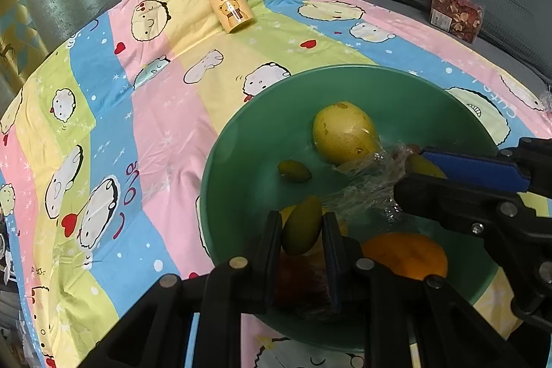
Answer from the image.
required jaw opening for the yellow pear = 5.1cm.
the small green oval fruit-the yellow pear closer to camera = The small green oval fruit.
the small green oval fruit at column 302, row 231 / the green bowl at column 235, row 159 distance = 8.3cm.
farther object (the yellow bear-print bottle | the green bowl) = The yellow bear-print bottle.
